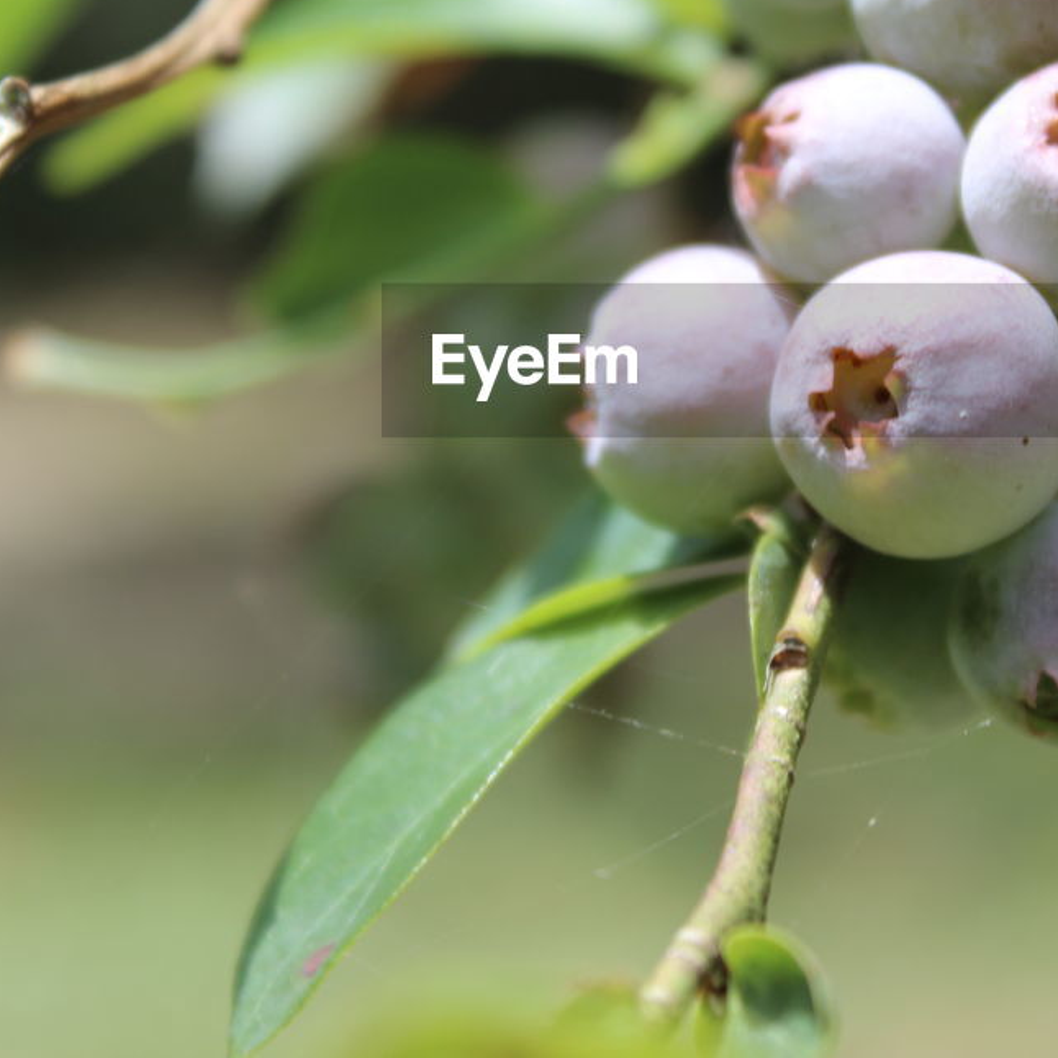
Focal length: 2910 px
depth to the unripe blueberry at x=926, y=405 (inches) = 4.3
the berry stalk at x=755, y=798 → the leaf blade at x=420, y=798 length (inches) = 1.0
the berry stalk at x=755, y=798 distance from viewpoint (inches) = 3.9
